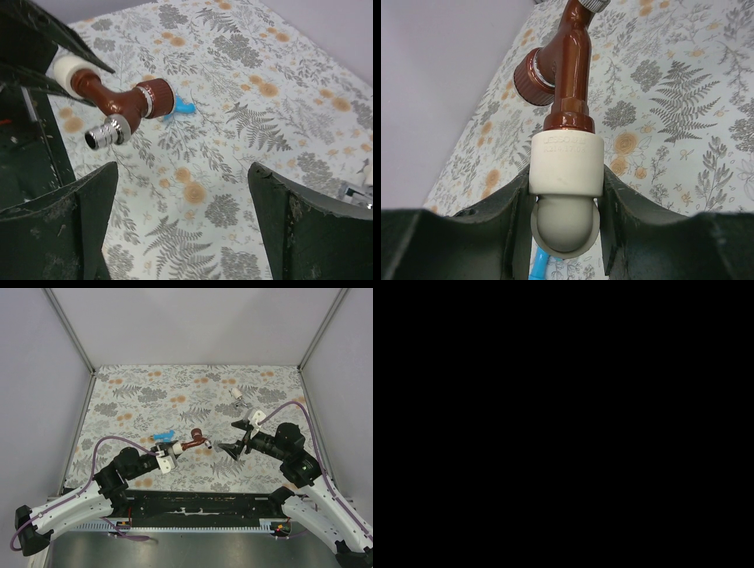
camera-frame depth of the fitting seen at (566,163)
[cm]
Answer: 9.8 cm
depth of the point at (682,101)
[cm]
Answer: 35.3 cm
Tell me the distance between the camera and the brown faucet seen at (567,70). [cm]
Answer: 12.0 cm
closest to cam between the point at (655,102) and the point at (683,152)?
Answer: The point at (683,152)
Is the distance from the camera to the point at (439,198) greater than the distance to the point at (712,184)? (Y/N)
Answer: Y
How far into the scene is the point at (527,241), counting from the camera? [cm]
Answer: 11.1 cm
